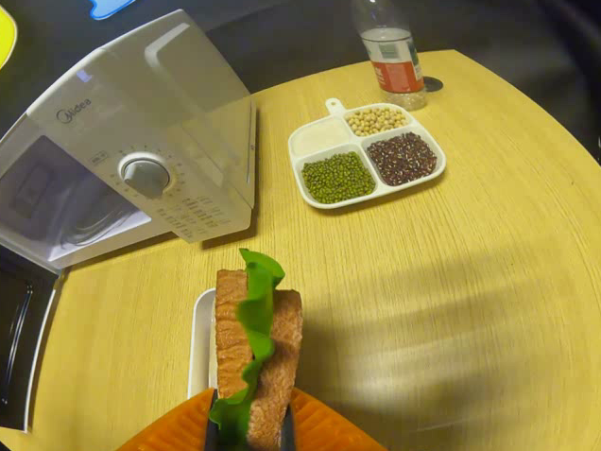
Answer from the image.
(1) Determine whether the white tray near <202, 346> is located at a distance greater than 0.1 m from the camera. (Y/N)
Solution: Y.
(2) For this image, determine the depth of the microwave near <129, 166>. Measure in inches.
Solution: 8.3
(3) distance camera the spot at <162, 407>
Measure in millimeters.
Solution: 226
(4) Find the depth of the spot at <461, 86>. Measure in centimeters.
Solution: 35.1
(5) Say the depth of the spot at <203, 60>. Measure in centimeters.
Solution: 31.0
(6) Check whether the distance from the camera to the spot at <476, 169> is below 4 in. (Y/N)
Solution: N.
